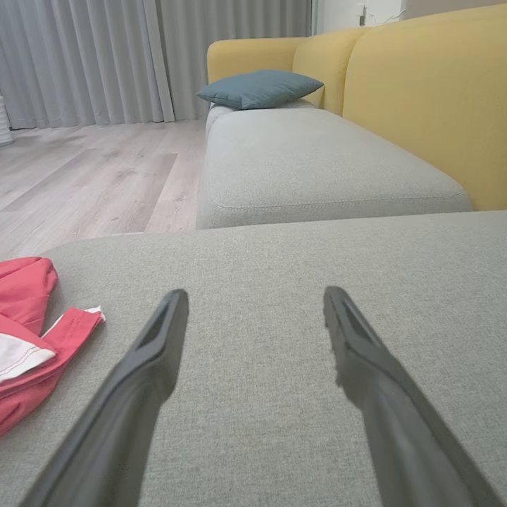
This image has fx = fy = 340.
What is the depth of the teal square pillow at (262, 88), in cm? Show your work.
Real size: about 64.6 cm
Edges: (198, 93), (323, 85)
Apparent size = sqrt((323 - 198)^2 + (93 - 85)^2) = 125 px
Distance = focal length * real size / apparent size = 340 * 64.6 / 125 = 175.7 cm
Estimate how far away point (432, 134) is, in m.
0.868
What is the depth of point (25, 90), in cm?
330.0
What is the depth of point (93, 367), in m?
0.269
